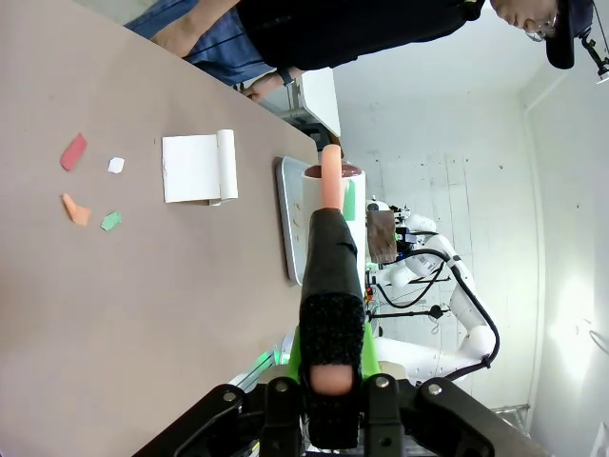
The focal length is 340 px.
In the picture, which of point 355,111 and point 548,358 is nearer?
point 548,358

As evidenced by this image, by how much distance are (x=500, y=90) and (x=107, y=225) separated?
12.803ft

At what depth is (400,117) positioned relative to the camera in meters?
3.677

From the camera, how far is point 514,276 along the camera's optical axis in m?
3.315

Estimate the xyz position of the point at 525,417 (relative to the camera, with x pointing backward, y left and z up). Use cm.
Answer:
(-329.9, -263.3, -209.0)

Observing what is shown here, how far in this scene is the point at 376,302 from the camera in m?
2.824

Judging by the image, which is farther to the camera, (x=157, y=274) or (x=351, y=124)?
(x=351, y=124)

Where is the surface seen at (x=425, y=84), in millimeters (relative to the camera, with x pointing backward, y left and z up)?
(-3180, -1190, 1697)

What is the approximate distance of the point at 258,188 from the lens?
31.32 inches

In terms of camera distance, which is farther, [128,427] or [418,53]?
[418,53]

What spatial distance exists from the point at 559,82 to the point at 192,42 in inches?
123.73

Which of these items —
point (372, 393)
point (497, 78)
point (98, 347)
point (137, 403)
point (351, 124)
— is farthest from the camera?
point (351, 124)

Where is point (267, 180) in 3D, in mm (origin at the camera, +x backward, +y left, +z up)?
(-844, 109, 167)

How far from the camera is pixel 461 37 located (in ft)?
7.426

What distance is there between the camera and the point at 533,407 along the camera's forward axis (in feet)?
10.645

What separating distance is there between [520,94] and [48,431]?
428.5cm

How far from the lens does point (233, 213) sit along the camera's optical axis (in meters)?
0.678

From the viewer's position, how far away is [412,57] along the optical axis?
8.821 ft

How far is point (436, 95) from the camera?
3393 millimetres

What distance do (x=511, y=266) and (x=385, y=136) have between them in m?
2.034

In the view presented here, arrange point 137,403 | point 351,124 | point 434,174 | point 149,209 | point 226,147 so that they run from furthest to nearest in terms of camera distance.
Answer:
point 351,124
point 434,174
point 226,147
point 149,209
point 137,403

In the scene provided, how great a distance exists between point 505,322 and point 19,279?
4.064 metres

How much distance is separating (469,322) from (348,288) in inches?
41.81
